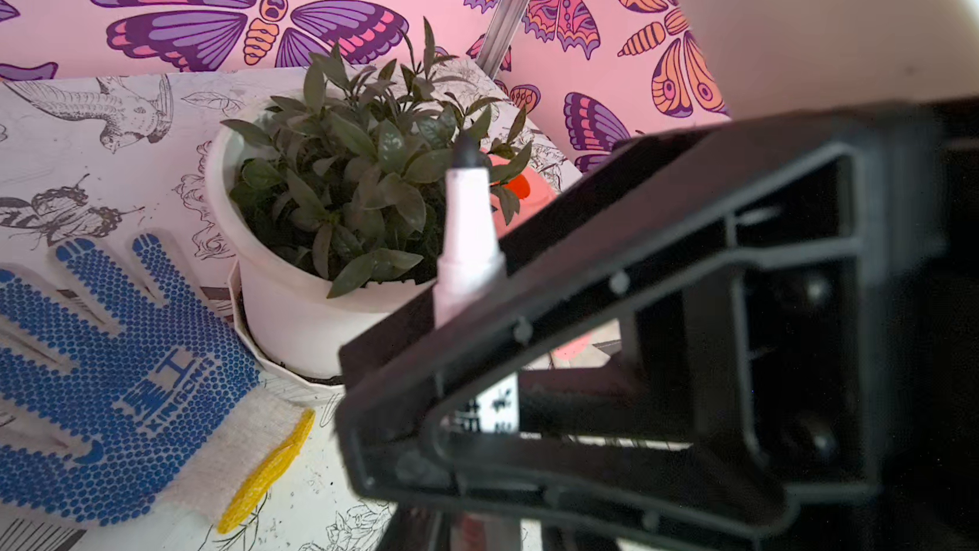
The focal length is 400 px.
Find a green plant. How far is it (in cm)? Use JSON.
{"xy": [341, 200], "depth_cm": 21.1}
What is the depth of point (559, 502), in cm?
6.3
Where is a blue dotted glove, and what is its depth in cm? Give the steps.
Location: (134, 383)
Edges: (106, 254), (106, 523)
Size in pixels = 523 − 254 = 269 px
Real size ≈ 16.2 cm
Depth = focal length × real size / size in pixels = 400 × 16.2 / 269 = 24.1 cm
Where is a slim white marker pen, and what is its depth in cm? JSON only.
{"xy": [466, 192], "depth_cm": 6.5}
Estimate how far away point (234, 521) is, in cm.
22.2
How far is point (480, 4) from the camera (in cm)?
66.6
